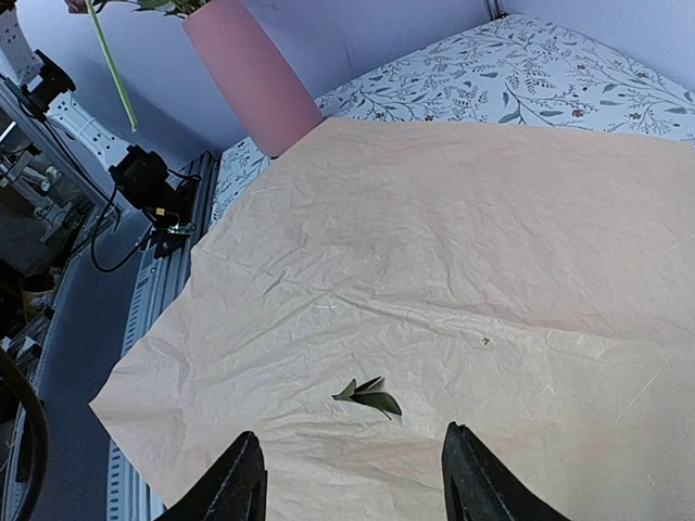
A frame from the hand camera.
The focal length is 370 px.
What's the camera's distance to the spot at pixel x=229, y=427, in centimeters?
Looks like 30.7 cm.
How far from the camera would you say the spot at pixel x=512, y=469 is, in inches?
That's 7.3 in.
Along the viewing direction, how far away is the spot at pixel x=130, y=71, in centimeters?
Maybe 60.9 cm.
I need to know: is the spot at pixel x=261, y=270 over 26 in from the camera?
no
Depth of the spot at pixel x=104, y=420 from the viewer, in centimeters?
Around 32.5 cm.
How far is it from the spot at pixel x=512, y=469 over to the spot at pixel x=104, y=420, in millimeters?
My estimate is 402 mm.
